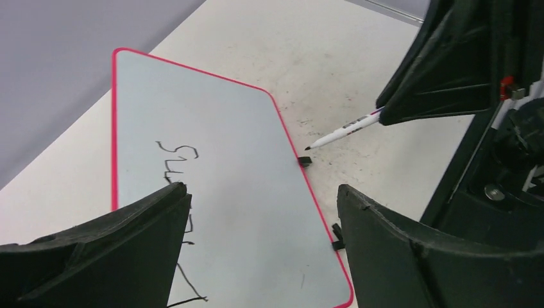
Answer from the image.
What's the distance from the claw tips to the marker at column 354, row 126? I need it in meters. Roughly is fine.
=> 0.14 m
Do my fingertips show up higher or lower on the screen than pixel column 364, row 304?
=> Higher
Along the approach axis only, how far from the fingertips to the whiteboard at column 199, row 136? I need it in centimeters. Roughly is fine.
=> 19 cm
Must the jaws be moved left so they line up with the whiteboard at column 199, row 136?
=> Yes
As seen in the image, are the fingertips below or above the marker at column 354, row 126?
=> Below
